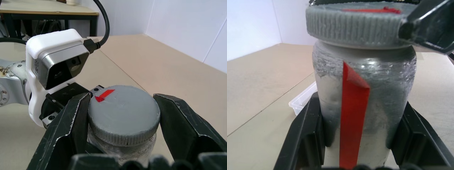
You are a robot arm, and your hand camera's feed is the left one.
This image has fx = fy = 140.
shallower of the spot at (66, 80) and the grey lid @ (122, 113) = grey lid @ (122, 113)
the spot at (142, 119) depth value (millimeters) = 84
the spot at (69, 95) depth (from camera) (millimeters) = 153
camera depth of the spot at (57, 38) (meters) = 0.114
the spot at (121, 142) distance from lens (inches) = 3.1
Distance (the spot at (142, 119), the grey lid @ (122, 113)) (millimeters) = 13
